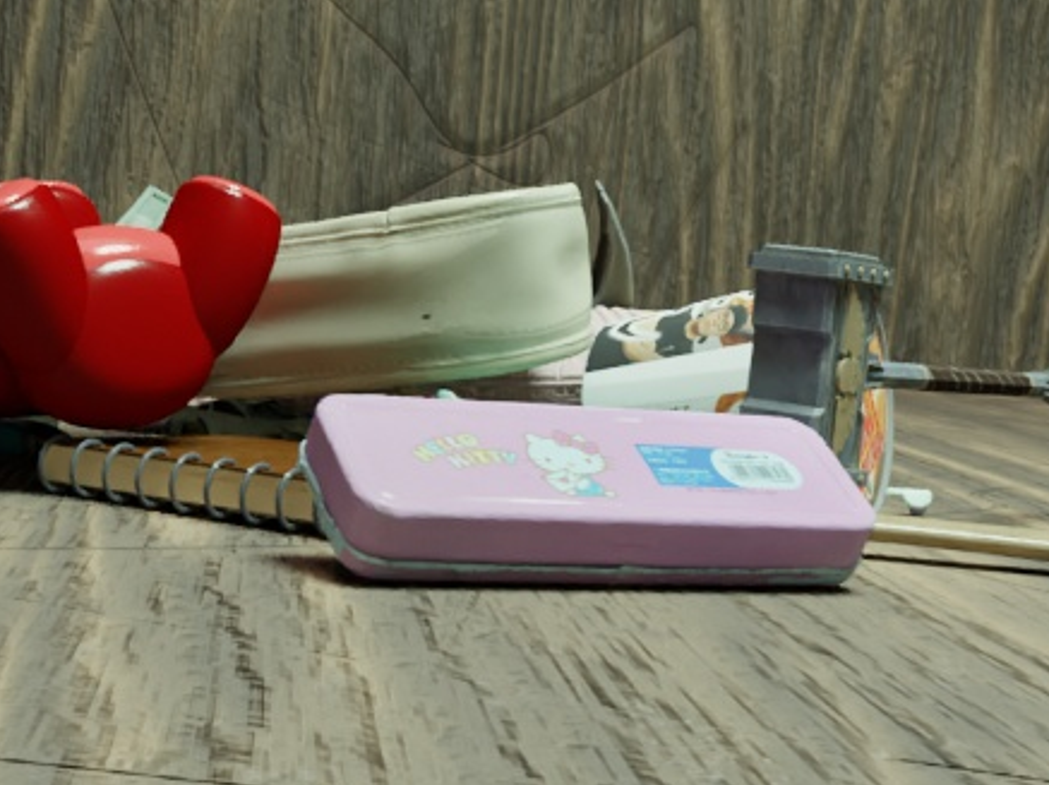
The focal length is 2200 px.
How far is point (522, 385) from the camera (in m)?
1.151
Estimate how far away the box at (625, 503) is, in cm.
80.2
